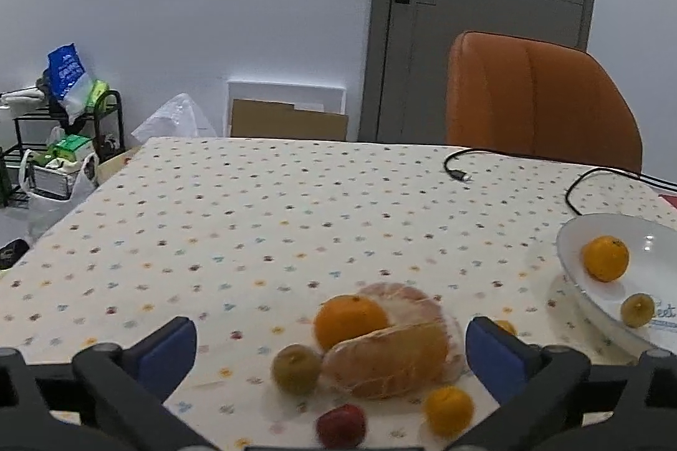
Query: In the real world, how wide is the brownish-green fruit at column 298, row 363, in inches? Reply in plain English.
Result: From the image, the width of the brownish-green fruit at column 298, row 363 is estimated at 1.0 inches.
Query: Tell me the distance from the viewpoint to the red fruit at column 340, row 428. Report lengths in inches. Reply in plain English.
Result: Relative to the camera, the red fruit at column 340, row 428 sits at a depth of 7.9 inches.
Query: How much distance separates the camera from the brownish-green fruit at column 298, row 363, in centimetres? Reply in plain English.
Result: The brownish-green fruit at column 298, row 363 appears at a camera distance of 23.4 centimetres.
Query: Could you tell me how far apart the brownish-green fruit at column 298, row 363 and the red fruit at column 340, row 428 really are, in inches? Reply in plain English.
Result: The actual distance between the brownish-green fruit at column 298, row 363 and the red fruit at column 340, row 428 is close to 1.8 inches.
